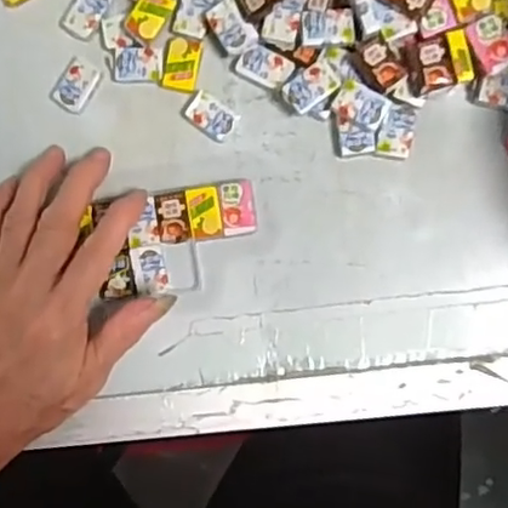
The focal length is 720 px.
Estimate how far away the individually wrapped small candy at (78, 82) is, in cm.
37.9
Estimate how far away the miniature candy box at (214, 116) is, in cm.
37.2
